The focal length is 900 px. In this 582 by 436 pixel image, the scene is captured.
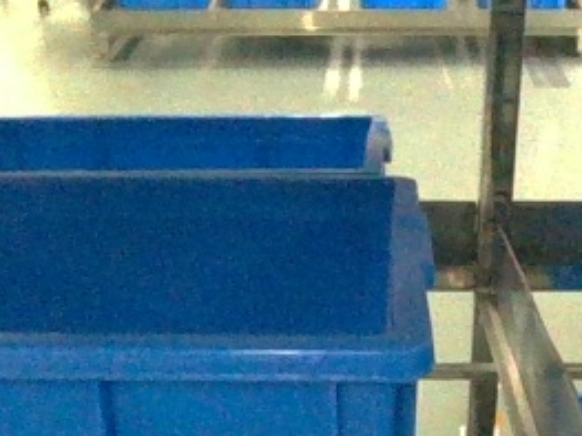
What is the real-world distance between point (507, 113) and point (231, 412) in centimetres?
68.2

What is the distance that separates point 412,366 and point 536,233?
29.22 inches

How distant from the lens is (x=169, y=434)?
1.289 ft

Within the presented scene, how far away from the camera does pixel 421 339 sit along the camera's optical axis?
1.209ft

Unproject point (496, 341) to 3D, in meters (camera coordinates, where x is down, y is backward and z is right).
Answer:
(0.125, -0.874, 0.206)

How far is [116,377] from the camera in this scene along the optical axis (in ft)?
1.226

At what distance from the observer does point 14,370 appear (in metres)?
0.377

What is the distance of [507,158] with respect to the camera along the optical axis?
100.4cm

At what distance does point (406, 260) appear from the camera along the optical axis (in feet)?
1.575

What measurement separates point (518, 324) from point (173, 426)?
509 millimetres

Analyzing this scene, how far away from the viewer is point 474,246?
3.514ft

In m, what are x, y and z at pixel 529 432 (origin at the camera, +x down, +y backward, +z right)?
(0.174, -0.697, 0.193)

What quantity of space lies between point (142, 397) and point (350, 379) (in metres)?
0.091

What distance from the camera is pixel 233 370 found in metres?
0.366

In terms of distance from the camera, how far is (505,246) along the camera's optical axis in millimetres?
984

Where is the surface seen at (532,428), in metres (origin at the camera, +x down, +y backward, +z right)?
(0.170, -0.695, 0.194)
